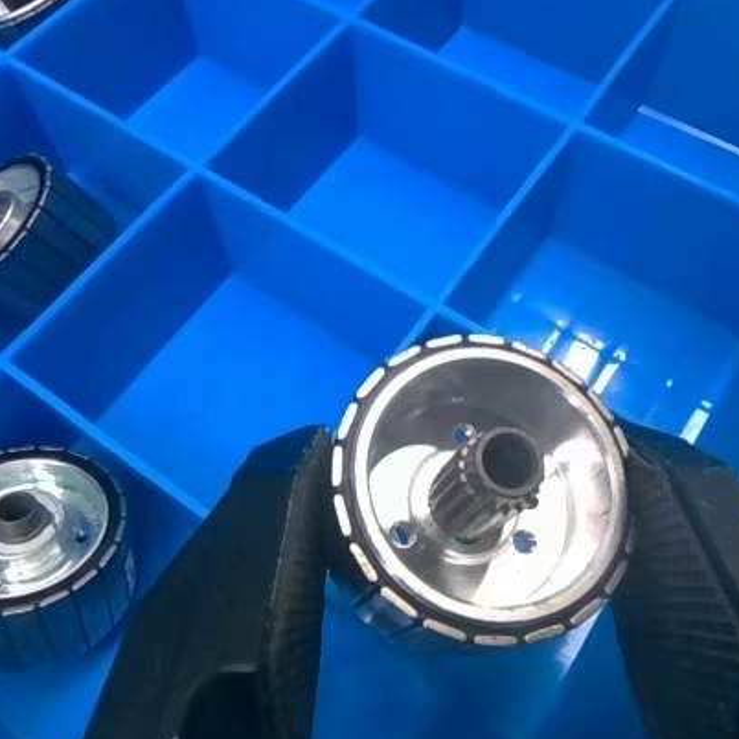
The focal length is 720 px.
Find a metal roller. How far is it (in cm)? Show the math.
Position in the image: (478, 478)
Edge pixels: (474, 334), (485, 643)
Apparent span = √((485 − 474)² + (643 − 334)²) = 309 px
Actual span ≈ 3.9 cm
Depth = focal length × actual span / apparent span = 720 × 3.9 / 309 = 9.1 cm
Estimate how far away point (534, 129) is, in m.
0.149
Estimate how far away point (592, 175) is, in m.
0.148
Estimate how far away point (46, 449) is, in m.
0.128
